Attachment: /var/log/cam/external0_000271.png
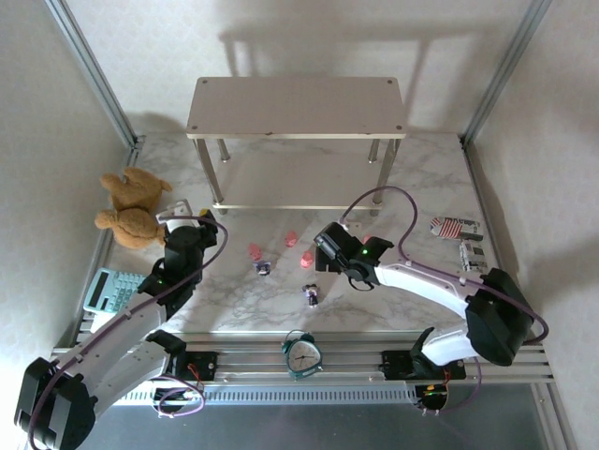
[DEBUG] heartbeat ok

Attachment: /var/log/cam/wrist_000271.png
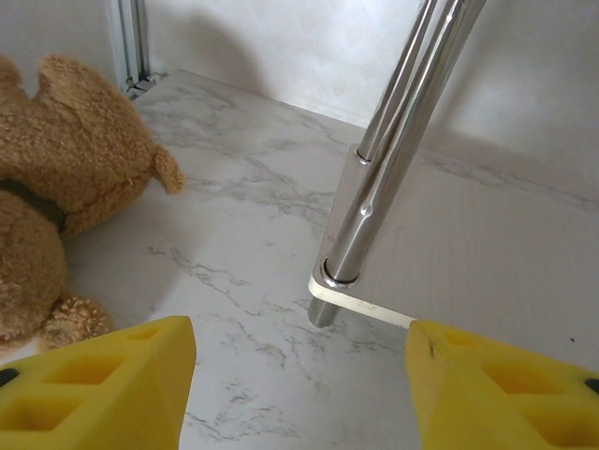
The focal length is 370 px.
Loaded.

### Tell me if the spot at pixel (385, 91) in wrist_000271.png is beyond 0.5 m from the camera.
No.

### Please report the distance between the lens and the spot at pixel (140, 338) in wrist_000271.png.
0.079 m.

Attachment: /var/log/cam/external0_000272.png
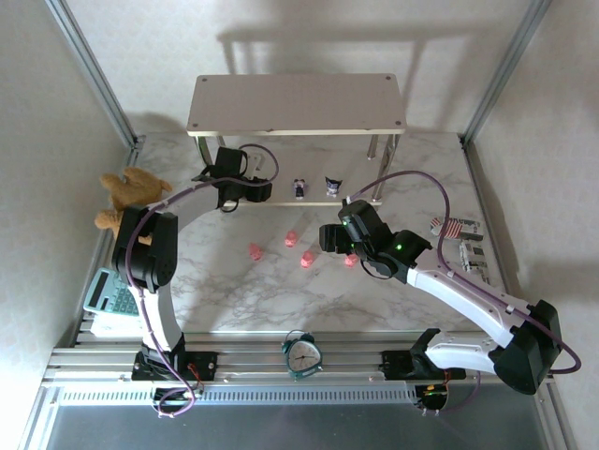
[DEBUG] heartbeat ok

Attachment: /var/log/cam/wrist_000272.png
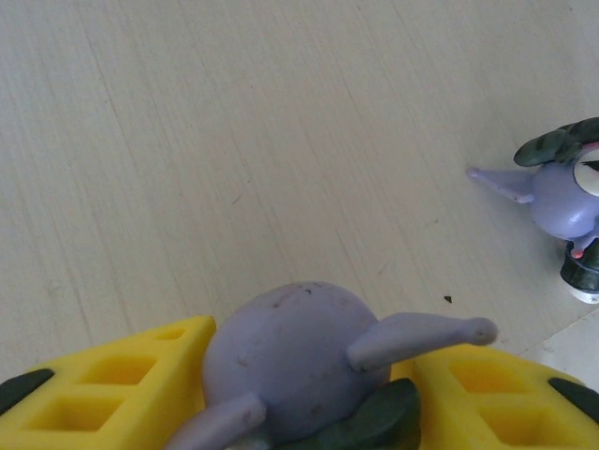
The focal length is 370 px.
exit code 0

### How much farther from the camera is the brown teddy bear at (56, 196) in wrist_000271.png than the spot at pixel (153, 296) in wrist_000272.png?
0.156 m.

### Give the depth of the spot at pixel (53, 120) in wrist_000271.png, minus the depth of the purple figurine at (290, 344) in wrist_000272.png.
0.195 m.

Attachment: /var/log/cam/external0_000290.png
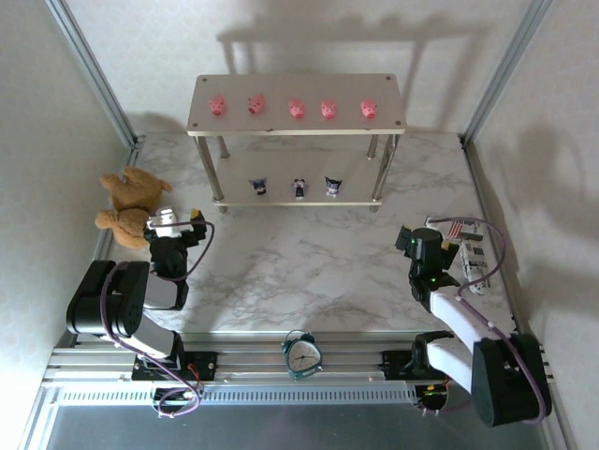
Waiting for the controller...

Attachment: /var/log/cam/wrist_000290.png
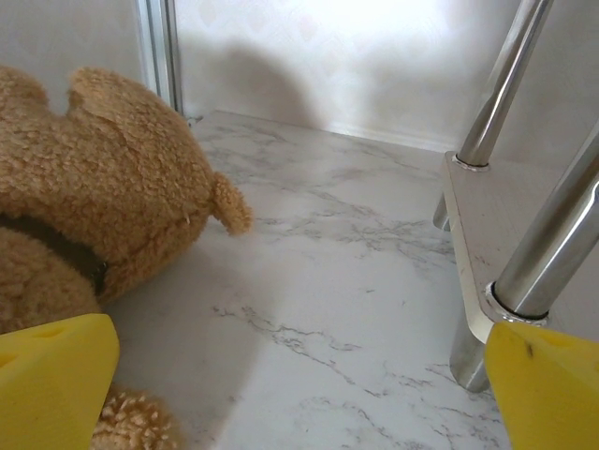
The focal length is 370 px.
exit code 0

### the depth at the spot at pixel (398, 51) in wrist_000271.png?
0.472 m.

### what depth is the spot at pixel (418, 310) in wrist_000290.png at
0.258 m.

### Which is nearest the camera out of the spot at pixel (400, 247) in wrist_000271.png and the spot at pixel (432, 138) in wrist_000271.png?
The spot at pixel (400, 247) in wrist_000271.png.

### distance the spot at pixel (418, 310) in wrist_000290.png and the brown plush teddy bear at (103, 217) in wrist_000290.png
0.208 m.

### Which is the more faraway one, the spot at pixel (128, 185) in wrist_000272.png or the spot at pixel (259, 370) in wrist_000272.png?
The spot at pixel (128, 185) in wrist_000272.png.

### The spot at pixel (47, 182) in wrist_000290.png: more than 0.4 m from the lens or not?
No.

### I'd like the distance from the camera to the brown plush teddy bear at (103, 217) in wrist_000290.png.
0.181 m.

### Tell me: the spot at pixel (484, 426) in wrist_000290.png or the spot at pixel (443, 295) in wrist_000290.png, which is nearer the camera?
The spot at pixel (484, 426) in wrist_000290.png.

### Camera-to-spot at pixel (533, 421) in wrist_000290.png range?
0.076 m.

